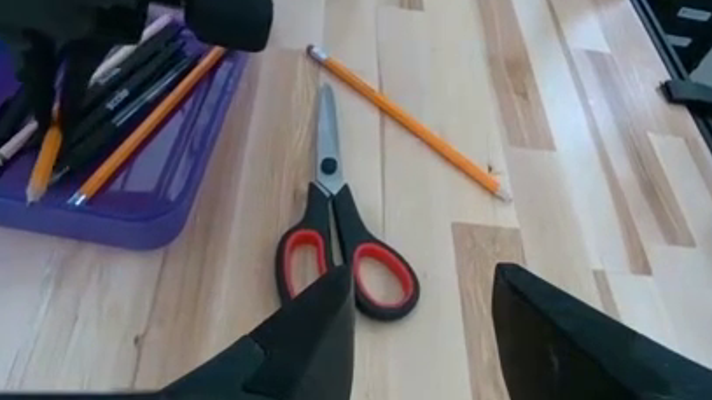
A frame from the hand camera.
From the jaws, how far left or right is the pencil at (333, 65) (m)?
0.045 metres left
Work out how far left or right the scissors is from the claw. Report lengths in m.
0.040 metres left
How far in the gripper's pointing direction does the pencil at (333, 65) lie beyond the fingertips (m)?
0.329 metres
